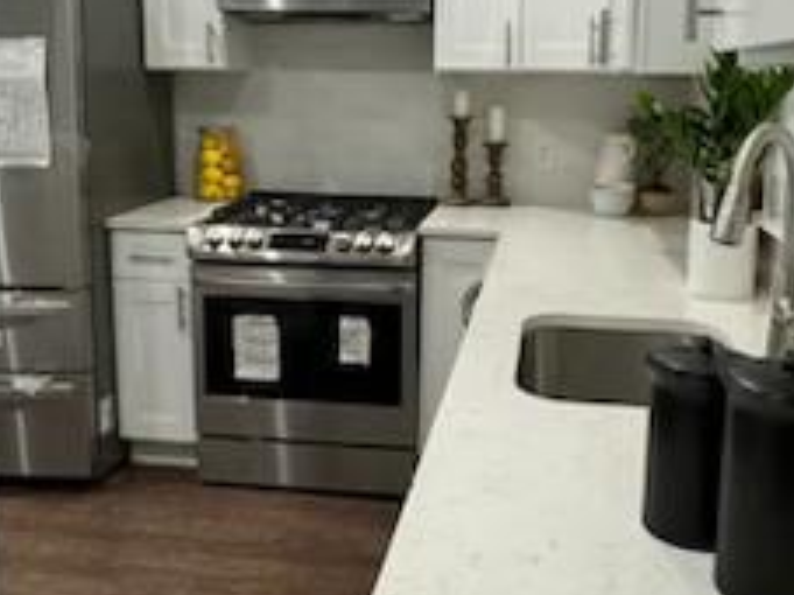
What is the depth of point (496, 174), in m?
3.391
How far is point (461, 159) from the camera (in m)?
3.402
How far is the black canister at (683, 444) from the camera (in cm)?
101.8
